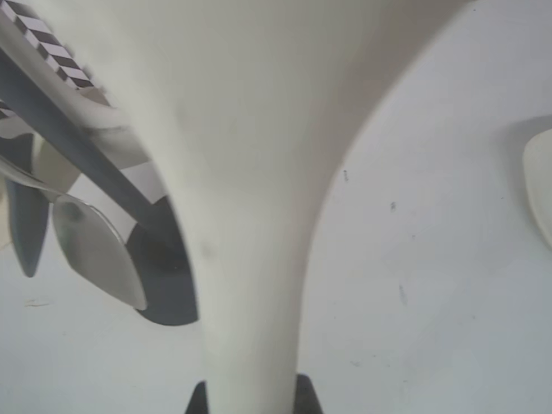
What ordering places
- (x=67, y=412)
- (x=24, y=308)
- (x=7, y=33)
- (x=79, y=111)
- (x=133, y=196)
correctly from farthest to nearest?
(x=24, y=308), (x=67, y=412), (x=133, y=196), (x=79, y=111), (x=7, y=33)

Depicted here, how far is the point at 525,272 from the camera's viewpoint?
32.4 cm

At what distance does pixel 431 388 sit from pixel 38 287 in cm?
36.9

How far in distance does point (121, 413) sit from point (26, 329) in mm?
135

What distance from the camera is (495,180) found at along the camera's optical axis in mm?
359

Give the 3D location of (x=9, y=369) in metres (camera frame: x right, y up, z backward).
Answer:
(-0.259, -0.148, -0.341)

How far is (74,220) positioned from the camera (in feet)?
0.785

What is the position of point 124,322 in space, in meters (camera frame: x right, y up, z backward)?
(-0.144, -0.102, -0.348)

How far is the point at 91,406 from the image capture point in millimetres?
320

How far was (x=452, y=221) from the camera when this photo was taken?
0.349 m

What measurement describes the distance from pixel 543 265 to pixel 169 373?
305 millimetres

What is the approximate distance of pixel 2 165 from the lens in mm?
197

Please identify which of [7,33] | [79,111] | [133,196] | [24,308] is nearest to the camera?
[7,33]

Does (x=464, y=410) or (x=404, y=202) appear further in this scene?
(x=404, y=202)

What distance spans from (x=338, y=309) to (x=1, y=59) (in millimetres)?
289

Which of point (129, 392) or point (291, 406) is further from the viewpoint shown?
point (129, 392)

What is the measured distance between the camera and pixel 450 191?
36.1cm

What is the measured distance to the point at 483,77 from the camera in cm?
41.1

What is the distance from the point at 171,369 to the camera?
32.6 cm

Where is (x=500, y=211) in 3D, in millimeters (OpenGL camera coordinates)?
(181, -1, -347)

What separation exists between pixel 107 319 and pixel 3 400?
11.6 cm

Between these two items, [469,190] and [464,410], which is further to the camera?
[469,190]

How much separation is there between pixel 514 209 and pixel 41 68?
36.7cm
